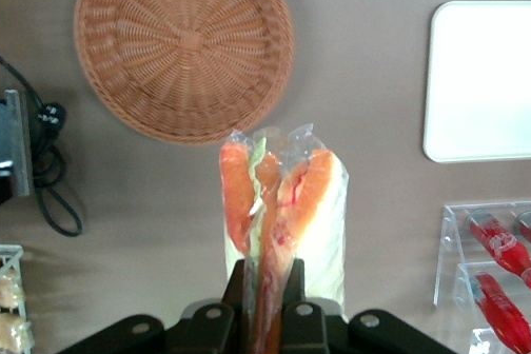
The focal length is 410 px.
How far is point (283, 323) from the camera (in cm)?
11.0
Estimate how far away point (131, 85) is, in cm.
60.1
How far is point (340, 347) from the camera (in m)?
0.11
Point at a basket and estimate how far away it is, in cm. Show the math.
Position in the image: (184, 33)
Edges: (75, 35), (292, 35)
Size in pixels = 292 - 75 = 217 px
True size ≈ 28.9 cm
Depth = focal length · true size / size in pixels = 410 · 28.9 / 217 = 54.6 cm
